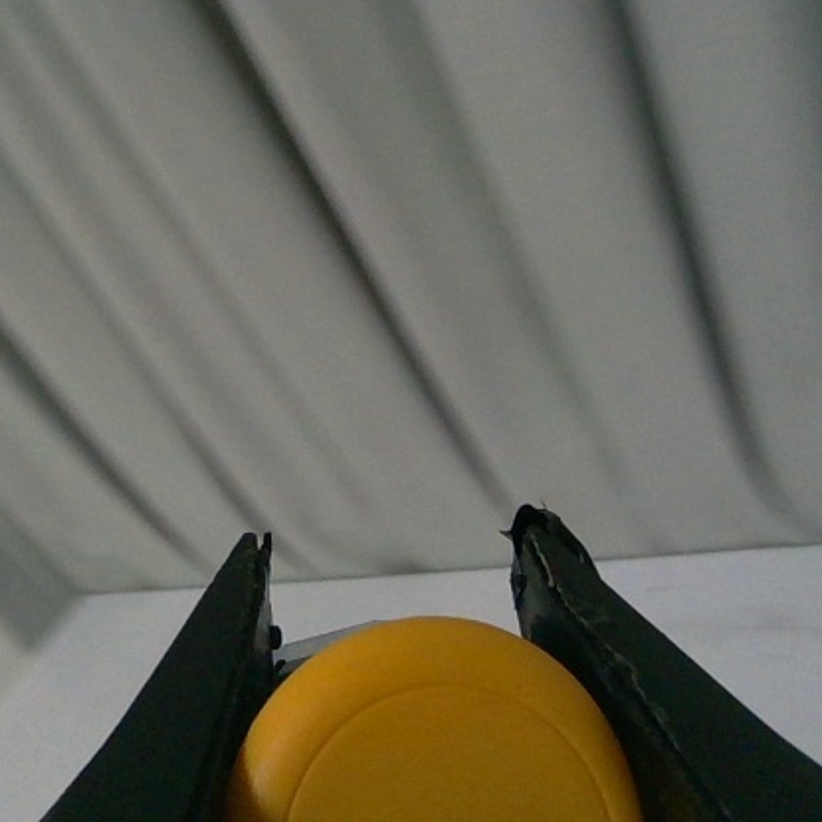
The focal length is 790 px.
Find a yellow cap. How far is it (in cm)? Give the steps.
Location: (448, 725)
Edges: (252, 725), (607, 725)
Size in the image = 607 - 252 = 355 px
Actual size ≈ 3.2 cm
Distance from the camera = focal length * actual size / size in the image = 790 * 3.2 / 355 = 7.1 cm
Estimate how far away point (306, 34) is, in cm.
38.2
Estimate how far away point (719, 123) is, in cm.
33.4
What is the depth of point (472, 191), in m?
0.41
